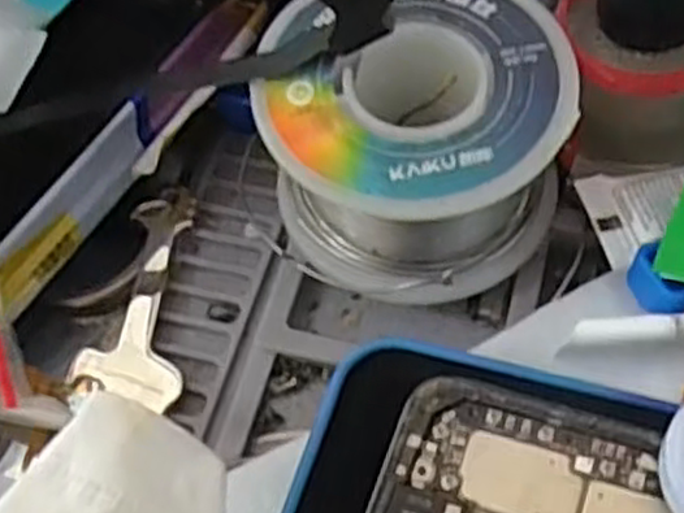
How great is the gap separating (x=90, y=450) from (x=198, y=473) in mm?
14

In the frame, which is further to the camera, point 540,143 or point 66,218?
point 66,218

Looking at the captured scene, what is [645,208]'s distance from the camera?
0.163 meters

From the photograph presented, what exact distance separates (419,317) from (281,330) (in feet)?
0.088

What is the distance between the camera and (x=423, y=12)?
163 millimetres

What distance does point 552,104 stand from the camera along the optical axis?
15.1cm

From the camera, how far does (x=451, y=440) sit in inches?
5.53

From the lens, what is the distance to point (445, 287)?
0.545 ft

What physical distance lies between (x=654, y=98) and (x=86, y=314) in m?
0.116

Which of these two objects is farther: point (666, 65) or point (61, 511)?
point (666, 65)

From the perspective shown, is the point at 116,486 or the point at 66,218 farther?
the point at 66,218

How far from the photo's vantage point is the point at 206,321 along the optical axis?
0.593ft

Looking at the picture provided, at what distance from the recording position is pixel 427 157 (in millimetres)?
148

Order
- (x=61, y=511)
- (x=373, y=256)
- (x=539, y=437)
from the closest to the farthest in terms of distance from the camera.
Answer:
(x=61, y=511)
(x=539, y=437)
(x=373, y=256)

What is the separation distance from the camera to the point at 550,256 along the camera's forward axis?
6.94 inches

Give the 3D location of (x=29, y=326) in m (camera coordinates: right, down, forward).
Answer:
(-0.058, 0.013, 0.178)

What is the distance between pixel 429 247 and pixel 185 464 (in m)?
0.069

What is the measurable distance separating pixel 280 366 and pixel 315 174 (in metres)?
0.041

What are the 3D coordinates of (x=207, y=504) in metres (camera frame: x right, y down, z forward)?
(-0.018, 0.033, 0.121)

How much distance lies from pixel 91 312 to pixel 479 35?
0.093m

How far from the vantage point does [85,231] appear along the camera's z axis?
181 millimetres

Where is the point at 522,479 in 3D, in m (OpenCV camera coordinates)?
(0.027, 0.034, 0.135)

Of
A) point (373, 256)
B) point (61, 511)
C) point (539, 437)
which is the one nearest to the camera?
point (61, 511)
